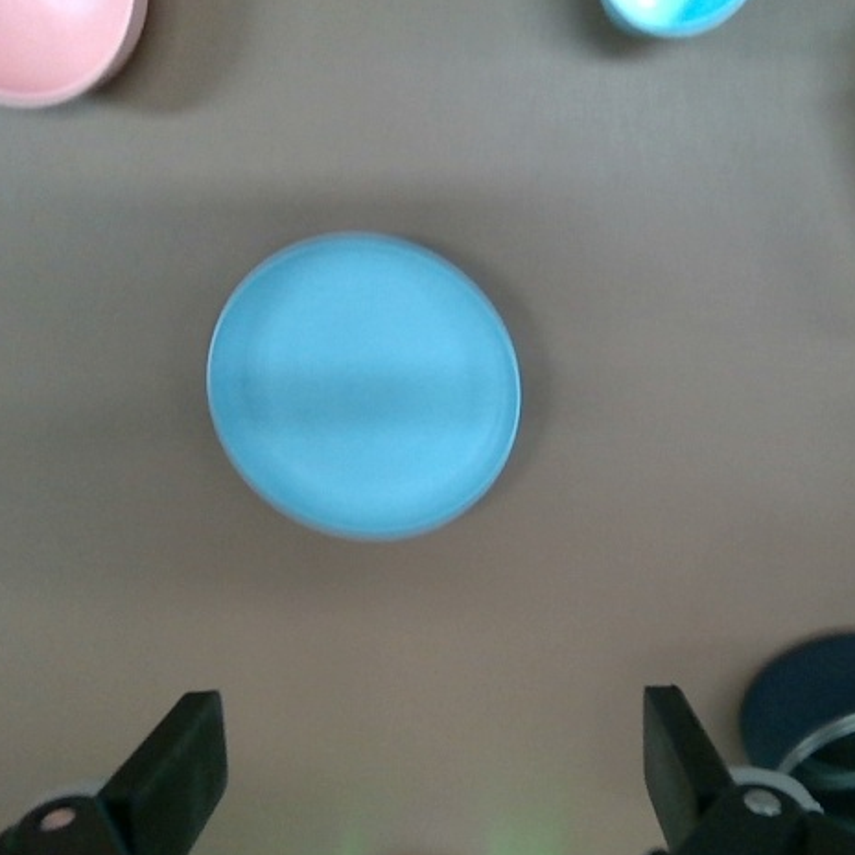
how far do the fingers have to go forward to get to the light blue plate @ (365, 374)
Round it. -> 32 cm
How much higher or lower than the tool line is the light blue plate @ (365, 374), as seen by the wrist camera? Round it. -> Up: 6 cm
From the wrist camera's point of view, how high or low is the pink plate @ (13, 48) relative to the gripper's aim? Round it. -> Up: 25 cm
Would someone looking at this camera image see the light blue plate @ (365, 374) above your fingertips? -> Yes
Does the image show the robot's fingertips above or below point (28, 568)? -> Below
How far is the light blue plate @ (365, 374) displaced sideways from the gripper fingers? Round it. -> Left: 6 cm
